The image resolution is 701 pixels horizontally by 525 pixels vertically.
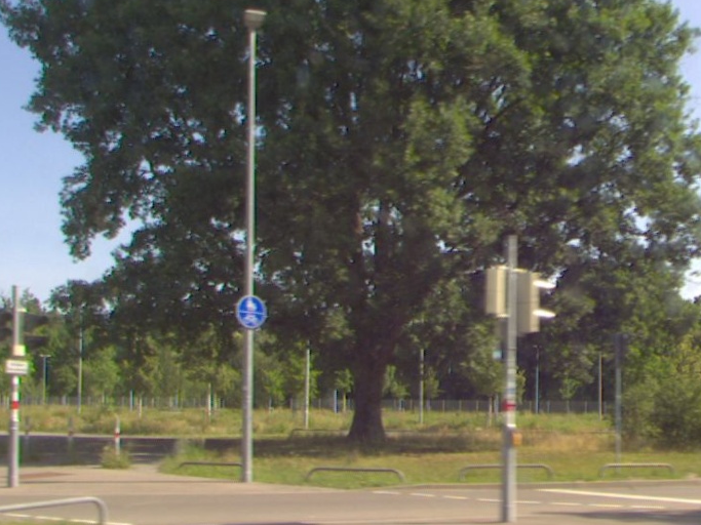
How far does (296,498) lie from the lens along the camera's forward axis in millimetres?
16349

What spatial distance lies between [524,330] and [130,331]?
25.6m

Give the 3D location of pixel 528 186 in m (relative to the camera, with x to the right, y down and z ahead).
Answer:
(4.83, -1.99, 27.23)

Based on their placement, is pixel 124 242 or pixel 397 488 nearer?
pixel 397 488

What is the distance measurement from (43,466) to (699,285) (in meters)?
18.2

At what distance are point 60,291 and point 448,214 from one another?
15.0 meters

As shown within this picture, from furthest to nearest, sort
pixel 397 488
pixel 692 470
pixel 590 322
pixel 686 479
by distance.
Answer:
pixel 590 322 > pixel 692 470 > pixel 686 479 > pixel 397 488

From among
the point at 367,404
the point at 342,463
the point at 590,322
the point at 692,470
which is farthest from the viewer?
the point at 367,404

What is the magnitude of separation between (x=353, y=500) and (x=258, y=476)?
14.5 feet

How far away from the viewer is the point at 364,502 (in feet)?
50.7

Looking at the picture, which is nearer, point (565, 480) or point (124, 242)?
point (565, 480)

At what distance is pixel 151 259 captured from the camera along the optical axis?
1346 inches

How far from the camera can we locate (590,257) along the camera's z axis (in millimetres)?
29366

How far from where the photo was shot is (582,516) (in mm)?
13062

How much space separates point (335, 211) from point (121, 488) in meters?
11.6

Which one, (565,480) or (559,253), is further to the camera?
(559,253)

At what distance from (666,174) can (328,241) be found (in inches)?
422

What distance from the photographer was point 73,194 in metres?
33.2

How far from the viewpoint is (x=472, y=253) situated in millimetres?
26812

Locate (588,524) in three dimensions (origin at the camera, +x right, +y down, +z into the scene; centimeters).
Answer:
(296, 313, 1205)

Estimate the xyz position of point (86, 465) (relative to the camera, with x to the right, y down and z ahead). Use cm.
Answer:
(-564, 425, 2253)

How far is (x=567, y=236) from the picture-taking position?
3157 cm

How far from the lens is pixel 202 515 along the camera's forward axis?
13618 mm
